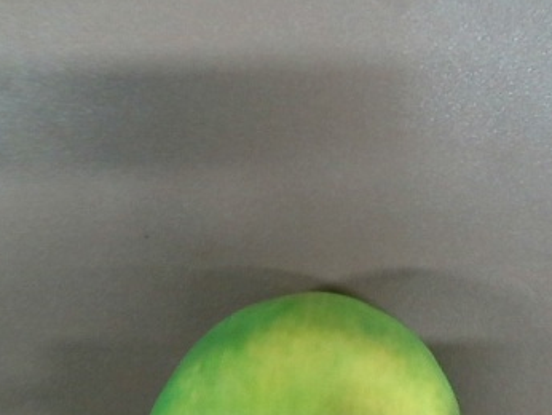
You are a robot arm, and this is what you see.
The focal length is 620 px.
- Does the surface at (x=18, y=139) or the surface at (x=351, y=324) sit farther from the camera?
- the surface at (x=18, y=139)
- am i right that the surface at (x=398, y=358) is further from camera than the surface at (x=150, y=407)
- no
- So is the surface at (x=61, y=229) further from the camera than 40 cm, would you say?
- no
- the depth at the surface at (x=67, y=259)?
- about 19.6 cm
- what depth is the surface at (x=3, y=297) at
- about 20.2 cm
